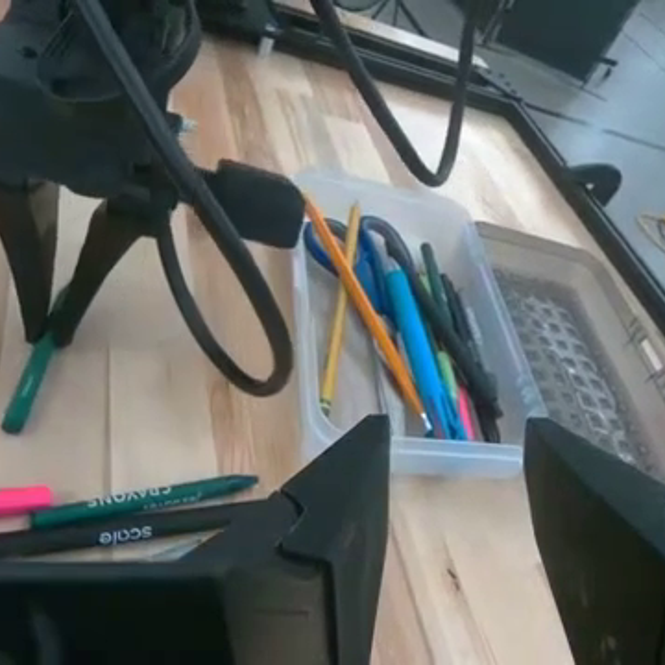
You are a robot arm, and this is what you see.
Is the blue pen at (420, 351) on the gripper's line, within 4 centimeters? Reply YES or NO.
NO
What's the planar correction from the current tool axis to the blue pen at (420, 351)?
left: 0.2 centimeters; down: 7.1 centimeters
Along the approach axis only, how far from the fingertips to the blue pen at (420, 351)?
approx. 21.8 centimeters
